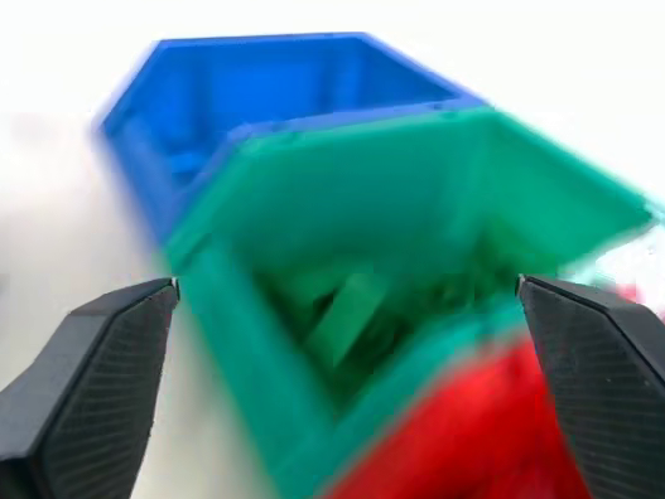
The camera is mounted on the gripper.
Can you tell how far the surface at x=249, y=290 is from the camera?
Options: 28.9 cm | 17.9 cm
17.9 cm
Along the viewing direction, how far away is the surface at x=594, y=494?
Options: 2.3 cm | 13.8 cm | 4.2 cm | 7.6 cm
7.6 cm
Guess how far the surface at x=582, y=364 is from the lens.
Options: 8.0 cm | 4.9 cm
8.0 cm
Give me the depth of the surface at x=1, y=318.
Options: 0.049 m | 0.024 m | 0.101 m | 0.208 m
0.208 m
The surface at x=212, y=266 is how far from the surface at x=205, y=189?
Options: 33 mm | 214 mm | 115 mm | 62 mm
33 mm
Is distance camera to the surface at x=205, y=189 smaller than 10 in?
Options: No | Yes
Yes
